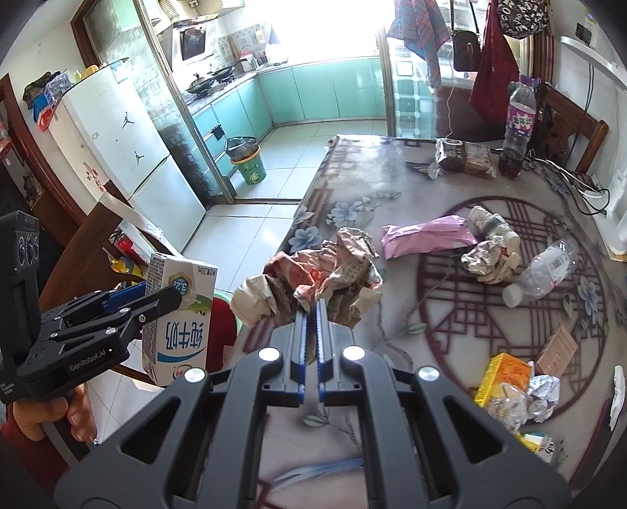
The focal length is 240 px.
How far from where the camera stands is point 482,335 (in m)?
0.251

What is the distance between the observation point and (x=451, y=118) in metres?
0.841

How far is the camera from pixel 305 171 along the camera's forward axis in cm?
190.8

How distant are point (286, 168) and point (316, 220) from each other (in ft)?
5.520

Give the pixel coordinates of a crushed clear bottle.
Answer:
(545,270)

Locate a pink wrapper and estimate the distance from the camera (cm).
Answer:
(427, 235), 34.5 cm

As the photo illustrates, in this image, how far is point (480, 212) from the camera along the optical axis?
1.060 feet

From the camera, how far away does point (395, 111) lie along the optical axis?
0.967m

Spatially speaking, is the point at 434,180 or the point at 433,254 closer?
the point at 433,254

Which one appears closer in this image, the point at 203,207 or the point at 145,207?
the point at 145,207

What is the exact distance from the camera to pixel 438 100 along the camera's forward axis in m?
0.843

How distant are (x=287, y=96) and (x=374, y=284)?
2801mm

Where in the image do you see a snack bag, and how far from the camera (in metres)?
[463, 155], 0.436 metres

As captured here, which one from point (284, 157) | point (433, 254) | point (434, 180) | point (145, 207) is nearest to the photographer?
point (433, 254)

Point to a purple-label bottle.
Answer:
(517, 125)

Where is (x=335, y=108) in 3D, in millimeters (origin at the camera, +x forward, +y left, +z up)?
(2329, -256, 1501)

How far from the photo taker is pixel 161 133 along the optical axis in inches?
57.10

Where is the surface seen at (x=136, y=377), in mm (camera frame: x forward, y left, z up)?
(435, 464, -349)

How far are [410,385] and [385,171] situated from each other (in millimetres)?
502

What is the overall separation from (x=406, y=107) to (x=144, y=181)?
1.582 m

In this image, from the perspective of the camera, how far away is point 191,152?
154.8 cm

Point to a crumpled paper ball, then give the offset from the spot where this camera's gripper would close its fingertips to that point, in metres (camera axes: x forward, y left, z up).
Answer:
(488,260), offset (0.135, -0.239, 0.015)

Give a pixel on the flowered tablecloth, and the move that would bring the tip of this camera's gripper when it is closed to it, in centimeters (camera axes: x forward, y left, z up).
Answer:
(353,196), offset (34.3, -8.1, 13.5)
